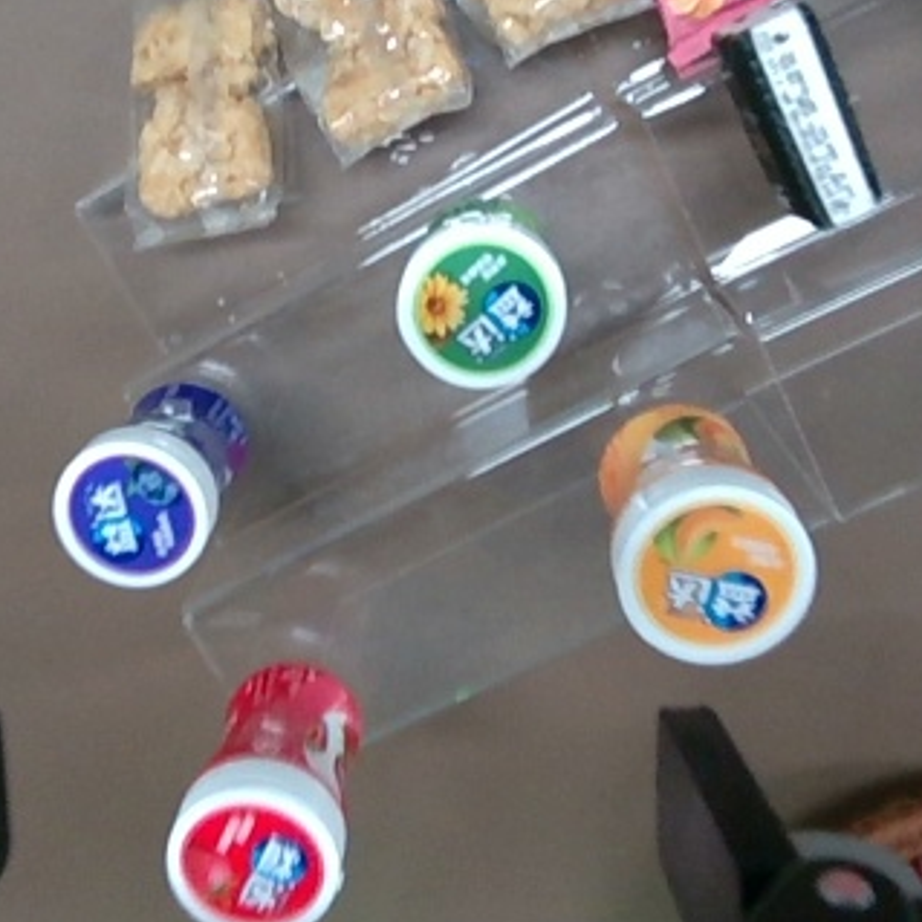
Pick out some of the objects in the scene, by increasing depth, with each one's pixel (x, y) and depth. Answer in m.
- orange bottle: [712, 565], 0.309 m
- clear plastic tray: [345, 429], 0.552 m

